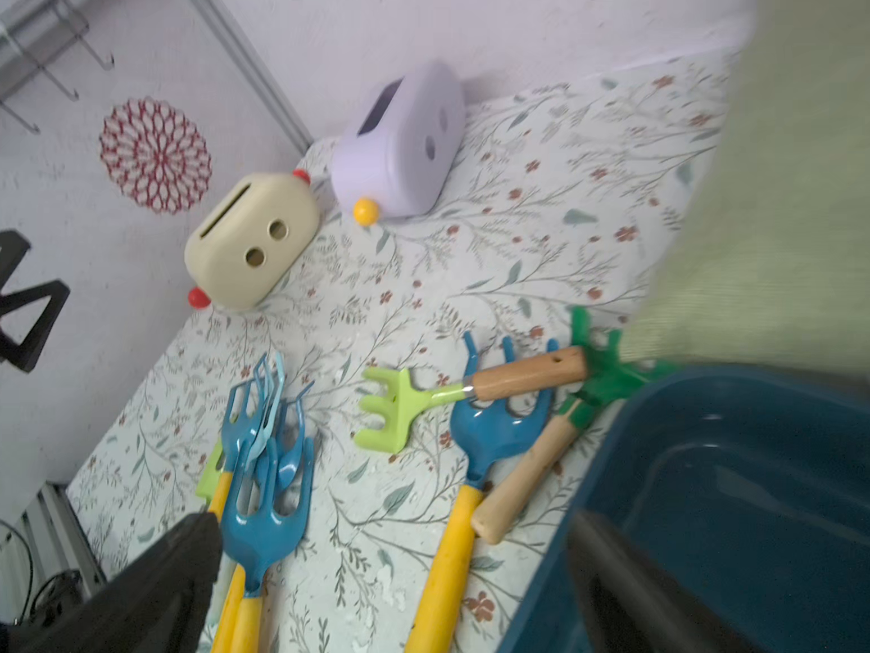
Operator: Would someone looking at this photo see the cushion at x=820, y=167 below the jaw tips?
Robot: no
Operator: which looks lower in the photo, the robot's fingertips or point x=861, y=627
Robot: point x=861, y=627
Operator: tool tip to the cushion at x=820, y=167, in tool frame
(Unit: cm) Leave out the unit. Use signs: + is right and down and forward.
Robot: [18.8, -7.1, 11.7]
